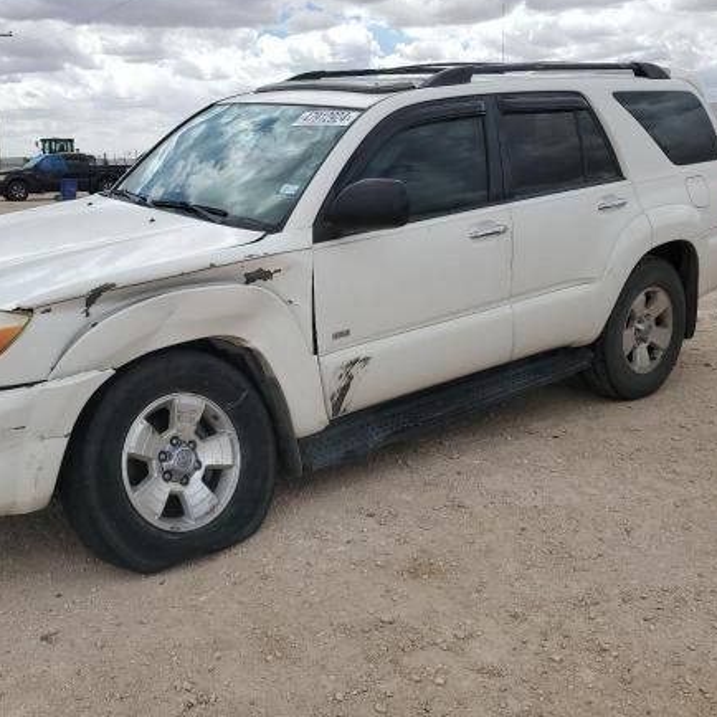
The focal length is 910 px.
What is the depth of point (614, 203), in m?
4.736
